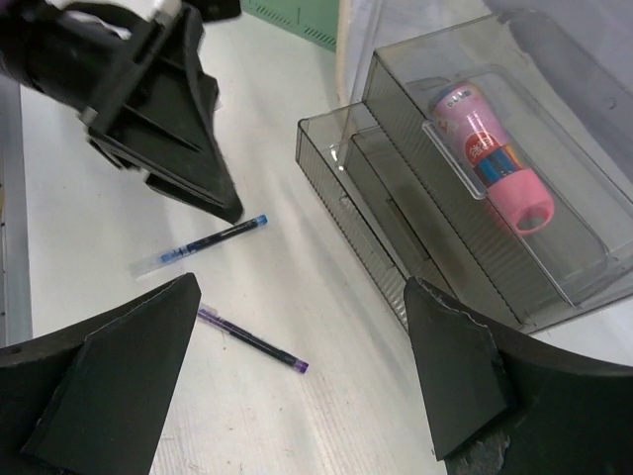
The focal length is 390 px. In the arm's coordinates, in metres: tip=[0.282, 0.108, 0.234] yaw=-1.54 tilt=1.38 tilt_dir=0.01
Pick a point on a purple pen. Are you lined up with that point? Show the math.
Purple pen: at (208, 314)
Going straight down, the gripper lands at: (274, 378)
Error right in the picture ≈ -0.063 m
Error up in the picture ≈ 0.054 m
Picture right, in the arm's axes = (cos(yaw), sin(yaw)) = (cos(-1.54), sin(-1.54)) = (0.031, -1.000)
Picture up, in the arm's axes = (-sin(yaw), cos(yaw)) = (1.000, 0.031)
Move = error right · picture right + error up · picture up = -0.063 · (0.031, -1.000) + 0.054 · (1.000, 0.031) = (0.052, 0.065) m
Target = tip + move = (0.282, 0.108) + (0.052, 0.065) = (0.334, 0.173) m
Distance to move = √(0.052² + 0.065²) = 0.083 m
Lined up (within 0.02 m)? 0.083 ≥ 0.02, so no
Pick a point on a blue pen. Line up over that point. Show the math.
Blue pen: at (156, 261)
Going straight down, the gripper lands at: (274, 378)
Error right in the picture ≈ -0.121 m
Error up in the picture ≈ 0.106 m
Picture right, in the arm's axes = (cos(yaw), sin(yaw)) = (cos(-1.54), sin(-1.54)) = (0.031, -1.000)
Picture up, in the arm's axes = (-sin(yaw), cos(yaw)) = (1.000, 0.031)
Move = error right · picture right + error up · picture up = -0.121 · (0.031, -1.000) + 0.106 · (1.000, 0.031) = (0.102, 0.124) m
Target = tip + move = (0.282, 0.108) + (0.102, 0.124) = (0.384, 0.232) m
Distance to move = √(0.102² + 0.124²) = 0.161 m
Lined up already (within 0.02 m)? 0.161 ≥ 0.02, so no
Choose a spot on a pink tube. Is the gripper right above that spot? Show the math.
Pink tube: at (465, 118)
Going straight down, the gripper lands at: (274, 378)
Error right in the picture ≈ 0.131 m
Error up in the picture ≈ 0.174 m
Picture right, in the arm's axes = (cos(yaw), sin(yaw)) = (cos(-1.54), sin(-1.54)) = (0.031, -1.000)
Picture up, in the arm's axes = (-sin(yaw), cos(yaw)) = (1.000, 0.031)
Move = error right · picture right + error up · picture up = 0.131 · (0.031, -1.000) + 0.174 · (1.000, 0.031) = (0.178, -0.126) m
Target = tip + move = (0.282, 0.108) + (0.178, -0.126) = (0.460, -0.018) m
Distance to move = √(0.178² + (-0.126)²) = 0.218 m
Lined up (within 0.02 m)? 0.218 ≥ 0.02, so no
